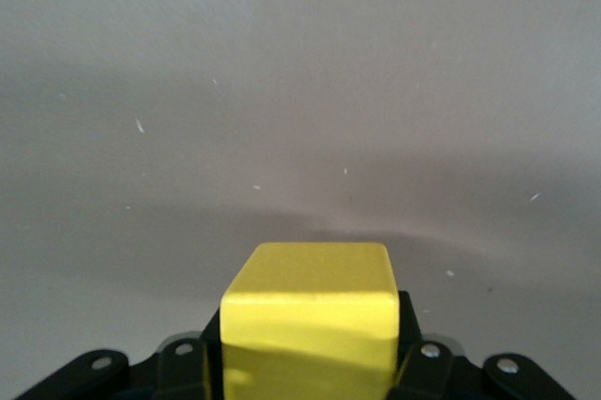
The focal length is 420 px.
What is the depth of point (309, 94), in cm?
19.5
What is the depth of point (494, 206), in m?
0.204
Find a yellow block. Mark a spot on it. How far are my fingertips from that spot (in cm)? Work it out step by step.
Where the fingertips would meet: at (321, 314), depth ≈ 16.4 cm
Yellow block: at (311, 319), depth ≈ 12.1 cm
Forward = object depth - fingertip depth = 12.1 - 16.4 = -4.3 cm
Right of the fingertips ≈ 0.0 cm
Down from the fingertips ≈ -1.4 cm
Total distance = sqrt(forward^2 + right^2 + down^2) = sqrt((-4.3)^2 + 0.0^2 + (-1.4)^2) = 4.5 cm
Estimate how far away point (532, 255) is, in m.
0.209
